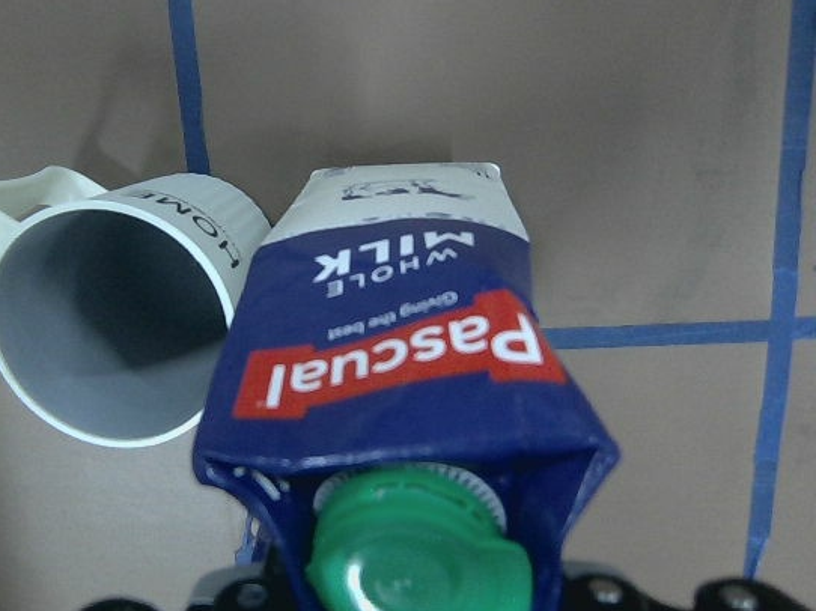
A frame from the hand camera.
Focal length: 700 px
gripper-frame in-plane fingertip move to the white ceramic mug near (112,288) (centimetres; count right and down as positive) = [-10.7, -4.0]
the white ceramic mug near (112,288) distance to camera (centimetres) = 29.2
